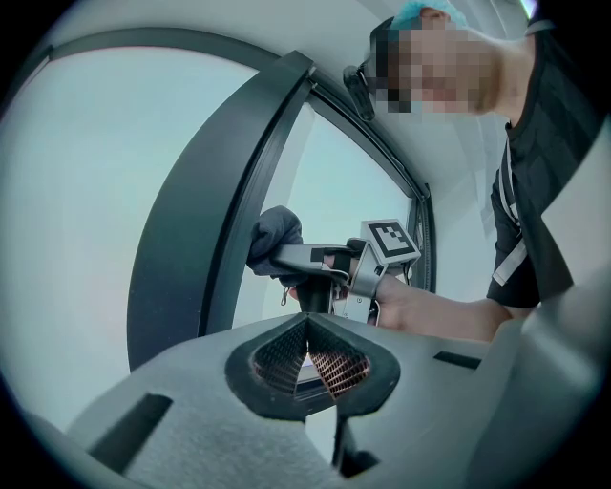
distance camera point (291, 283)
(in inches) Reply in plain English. The distance between the lens and point (291, 283) is 8 in.
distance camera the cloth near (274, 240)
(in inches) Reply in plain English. The distance between the lens and the cloth near (274, 240) is 8 in.
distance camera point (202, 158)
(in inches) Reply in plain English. The distance between the lens and point (202, 158) is 5 in.
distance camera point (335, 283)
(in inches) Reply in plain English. The distance between the lens and point (335, 283) is 7 in.
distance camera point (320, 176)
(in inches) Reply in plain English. The distance between the lens and point (320, 176) is 17 in.
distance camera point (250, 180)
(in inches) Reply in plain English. The distance between the lens and point (250, 180) is 7 in.
